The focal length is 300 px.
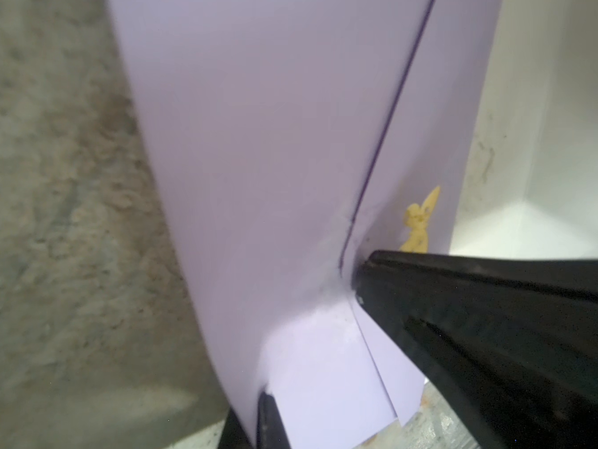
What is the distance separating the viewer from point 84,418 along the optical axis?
6.0 cm

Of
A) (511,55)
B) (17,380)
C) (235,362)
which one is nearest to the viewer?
(17,380)

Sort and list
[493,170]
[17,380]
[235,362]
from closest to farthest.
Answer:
[17,380], [235,362], [493,170]

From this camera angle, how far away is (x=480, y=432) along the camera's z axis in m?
0.087

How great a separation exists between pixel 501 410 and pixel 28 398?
11.4 cm

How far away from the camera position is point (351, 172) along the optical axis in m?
0.084

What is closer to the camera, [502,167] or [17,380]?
[17,380]

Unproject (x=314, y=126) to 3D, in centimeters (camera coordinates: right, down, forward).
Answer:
(0.3, -2.1, 7.1)

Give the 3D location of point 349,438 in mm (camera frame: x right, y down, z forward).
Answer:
(22, 94, 144)

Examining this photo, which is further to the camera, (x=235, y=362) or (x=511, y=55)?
(x=511, y=55)

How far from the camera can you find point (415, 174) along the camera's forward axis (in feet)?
0.333

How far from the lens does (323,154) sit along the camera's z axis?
76 millimetres

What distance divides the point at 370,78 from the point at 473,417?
86 mm

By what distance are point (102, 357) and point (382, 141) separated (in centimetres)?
8.5

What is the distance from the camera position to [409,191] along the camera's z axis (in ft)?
0.336

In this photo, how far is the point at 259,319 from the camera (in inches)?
3.30

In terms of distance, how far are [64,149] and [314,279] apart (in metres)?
0.070

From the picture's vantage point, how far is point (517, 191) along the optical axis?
0.151 metres

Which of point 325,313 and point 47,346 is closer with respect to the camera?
point 47,346

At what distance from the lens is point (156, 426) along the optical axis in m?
0.074

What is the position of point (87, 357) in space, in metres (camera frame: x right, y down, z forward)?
(-0.045, 0.027, 0.056)

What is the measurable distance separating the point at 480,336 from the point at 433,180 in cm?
4.8

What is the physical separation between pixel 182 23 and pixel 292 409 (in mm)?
114
